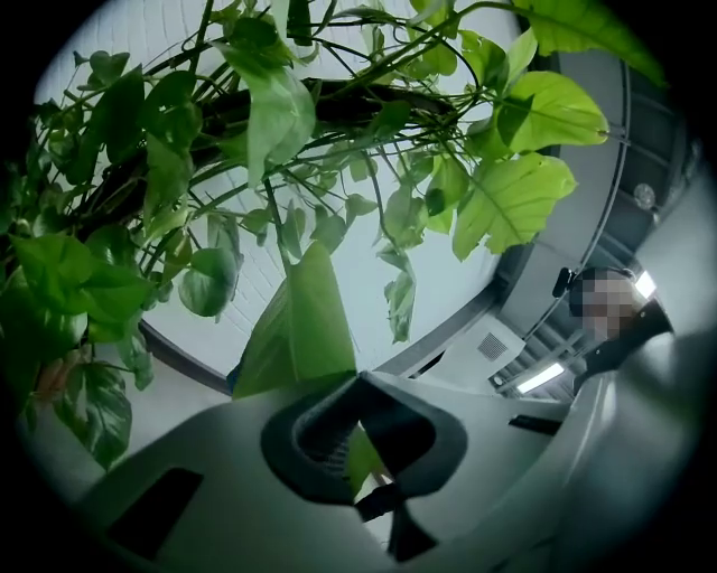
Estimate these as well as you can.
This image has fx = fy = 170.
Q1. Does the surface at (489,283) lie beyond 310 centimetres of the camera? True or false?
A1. False.

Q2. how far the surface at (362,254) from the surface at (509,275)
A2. 254 centimetres.

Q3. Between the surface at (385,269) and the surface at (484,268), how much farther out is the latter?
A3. 79 centimetres.

